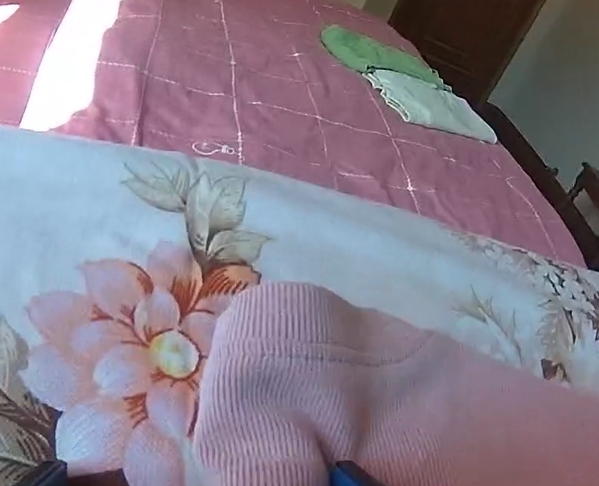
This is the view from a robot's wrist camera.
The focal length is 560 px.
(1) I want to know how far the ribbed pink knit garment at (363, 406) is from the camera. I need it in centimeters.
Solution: about 15.3cm
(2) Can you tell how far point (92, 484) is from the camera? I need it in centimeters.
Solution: about 13.3cm
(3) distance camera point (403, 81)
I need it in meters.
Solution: about 1.259m
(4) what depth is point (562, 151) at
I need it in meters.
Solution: about 2.845m
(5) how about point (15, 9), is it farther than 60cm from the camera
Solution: yes
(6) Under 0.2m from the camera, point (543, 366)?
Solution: no
